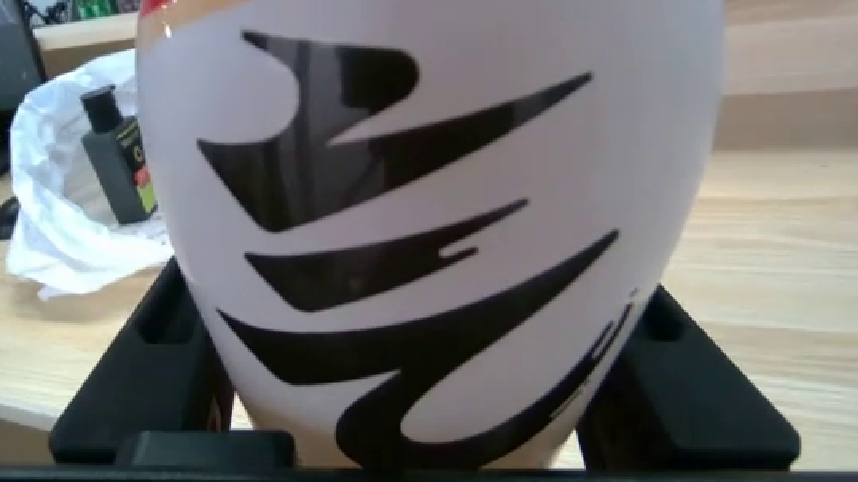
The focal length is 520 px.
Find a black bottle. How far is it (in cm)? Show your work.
Location: (113, 145)
Endpoints: (101, 88), (129, 221)
Size in the image = sqrt((129 - 101)^2 + (221 - 88)^2) = 136 px
Real size: about 13.9 cm
Distance = focal length * real size / size in the image = 520 * 13.9 / 136 = 53.1 cm
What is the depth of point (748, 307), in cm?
30.6
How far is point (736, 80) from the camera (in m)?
0.541
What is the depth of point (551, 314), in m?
0.061
